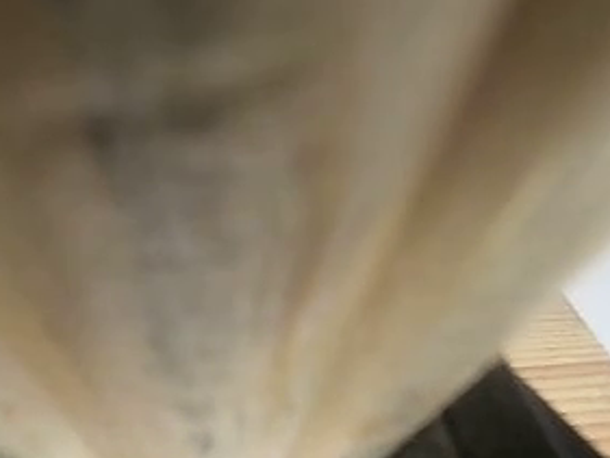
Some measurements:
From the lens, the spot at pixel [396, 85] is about 4.4 centimeters away.
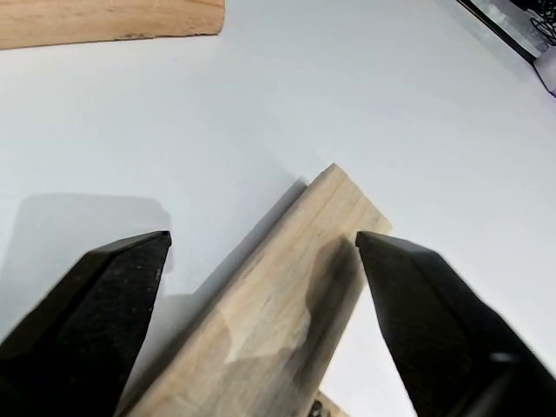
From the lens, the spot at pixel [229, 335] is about 8.2 centimeters away.
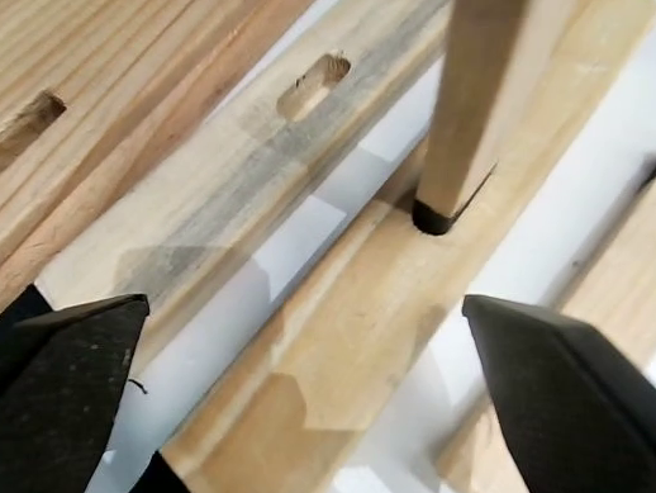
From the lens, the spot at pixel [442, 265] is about 11.4 centimeters away.
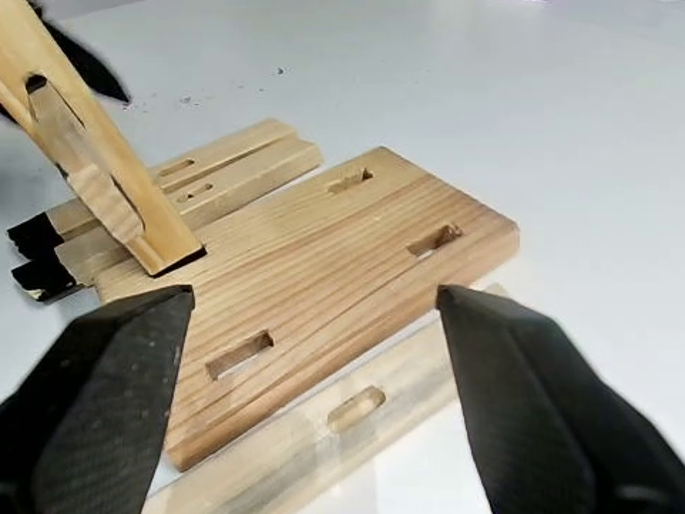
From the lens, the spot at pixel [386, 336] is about 22.3 centimeters away.
